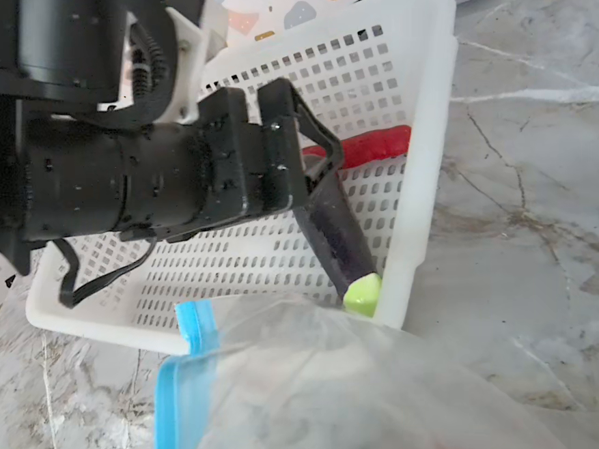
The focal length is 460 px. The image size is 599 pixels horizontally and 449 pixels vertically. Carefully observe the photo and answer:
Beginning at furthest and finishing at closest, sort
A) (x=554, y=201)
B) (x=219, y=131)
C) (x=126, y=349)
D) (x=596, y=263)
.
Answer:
(x=126, y=349) > (x=554, y=201) > (x=596, y=263) > (x=219, y=131)

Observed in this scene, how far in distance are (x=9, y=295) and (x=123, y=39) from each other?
589 mm

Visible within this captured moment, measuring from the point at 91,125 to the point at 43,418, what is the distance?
15.51 inches

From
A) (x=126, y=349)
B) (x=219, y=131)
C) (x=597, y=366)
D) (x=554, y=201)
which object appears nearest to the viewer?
(x=219, y=131)

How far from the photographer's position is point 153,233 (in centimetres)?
25.9

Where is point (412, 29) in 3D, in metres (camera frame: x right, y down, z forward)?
(0.069, -0.125, 0.370)

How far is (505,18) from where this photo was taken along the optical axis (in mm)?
459

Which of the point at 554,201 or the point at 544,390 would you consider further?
the point at 554,201

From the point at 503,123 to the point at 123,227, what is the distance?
0.30 m

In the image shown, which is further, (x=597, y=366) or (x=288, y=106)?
(x=597, y=366)

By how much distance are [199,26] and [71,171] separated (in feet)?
0.42

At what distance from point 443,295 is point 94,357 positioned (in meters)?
0.34

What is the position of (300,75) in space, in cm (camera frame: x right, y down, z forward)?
(-0.5, -11.7, 41.8)

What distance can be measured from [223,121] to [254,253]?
0.20m

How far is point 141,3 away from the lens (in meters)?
0.18

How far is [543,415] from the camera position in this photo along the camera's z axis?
11.48 inches

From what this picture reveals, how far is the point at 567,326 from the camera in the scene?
1.026ft

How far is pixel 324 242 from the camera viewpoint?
0.36m

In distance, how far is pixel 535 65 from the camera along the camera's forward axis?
42.0 cm

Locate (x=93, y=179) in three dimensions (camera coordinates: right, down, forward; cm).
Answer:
(-9.2, -2.0, 19.3)

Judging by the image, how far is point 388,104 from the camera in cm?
41.6

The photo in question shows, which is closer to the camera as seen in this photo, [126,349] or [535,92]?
[535,92]

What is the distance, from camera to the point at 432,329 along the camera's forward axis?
33.8 cm
